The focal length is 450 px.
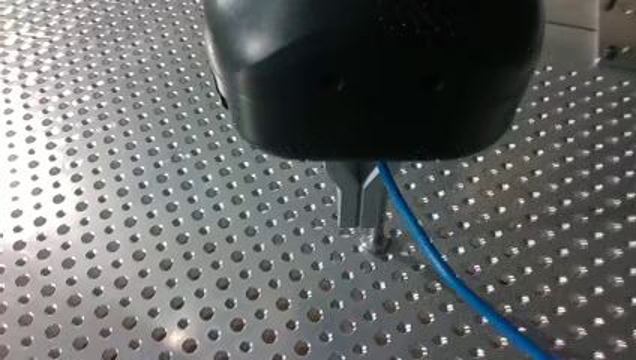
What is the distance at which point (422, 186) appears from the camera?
31.8 centimetres

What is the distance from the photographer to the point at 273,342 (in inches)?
10.11

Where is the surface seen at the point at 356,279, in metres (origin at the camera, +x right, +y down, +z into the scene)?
(0.020, 0.052, 0.278)

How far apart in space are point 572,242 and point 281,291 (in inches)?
7.28

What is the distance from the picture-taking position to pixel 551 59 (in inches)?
15.51

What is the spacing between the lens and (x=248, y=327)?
10.32 inches

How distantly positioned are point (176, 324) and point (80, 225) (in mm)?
105

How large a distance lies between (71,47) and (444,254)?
1.257ft

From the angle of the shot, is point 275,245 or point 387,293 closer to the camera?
point 387,293

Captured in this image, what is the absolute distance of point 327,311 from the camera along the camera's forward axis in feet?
0.874

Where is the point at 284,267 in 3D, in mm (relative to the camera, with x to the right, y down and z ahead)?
(-24, 46, 284)

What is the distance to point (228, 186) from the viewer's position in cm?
32.7

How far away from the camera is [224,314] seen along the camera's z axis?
26.7 centimetres

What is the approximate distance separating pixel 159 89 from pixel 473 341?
0.310m

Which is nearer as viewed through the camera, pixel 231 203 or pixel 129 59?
pixel 231 203

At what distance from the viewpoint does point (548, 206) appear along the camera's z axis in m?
0.306
